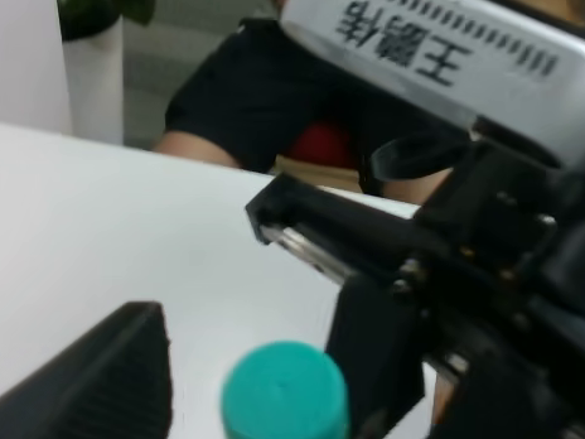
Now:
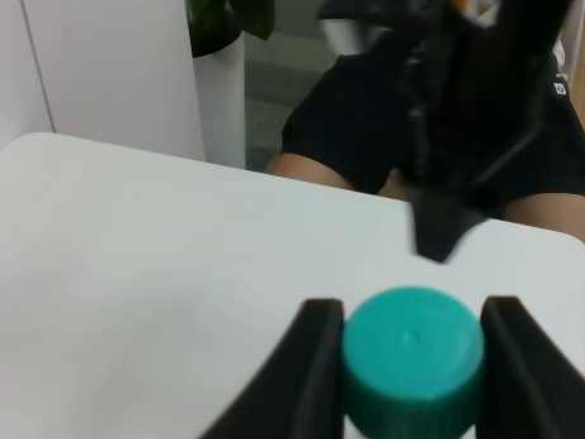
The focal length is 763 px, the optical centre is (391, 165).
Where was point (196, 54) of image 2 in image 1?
[67, 36]
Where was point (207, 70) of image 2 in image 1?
[81, 54]
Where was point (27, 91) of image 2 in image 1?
out of view
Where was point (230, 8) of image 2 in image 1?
out of view
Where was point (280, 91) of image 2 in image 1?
[164, 82]
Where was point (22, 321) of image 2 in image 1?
out of view
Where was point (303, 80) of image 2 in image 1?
[188, 72]
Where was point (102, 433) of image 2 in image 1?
out of view
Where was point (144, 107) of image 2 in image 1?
[7, 88]
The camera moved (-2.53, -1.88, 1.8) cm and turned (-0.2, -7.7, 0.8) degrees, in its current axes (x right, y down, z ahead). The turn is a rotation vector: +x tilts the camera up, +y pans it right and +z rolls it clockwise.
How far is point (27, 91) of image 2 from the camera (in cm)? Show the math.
Match in image 1: out of view, so can't triangulate
Depth by eye ≈ 75.0 cm
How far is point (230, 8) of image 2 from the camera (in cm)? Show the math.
Match in image 1: out of view, so can't triangulate
Depth by eye ≈ 133.4 cm
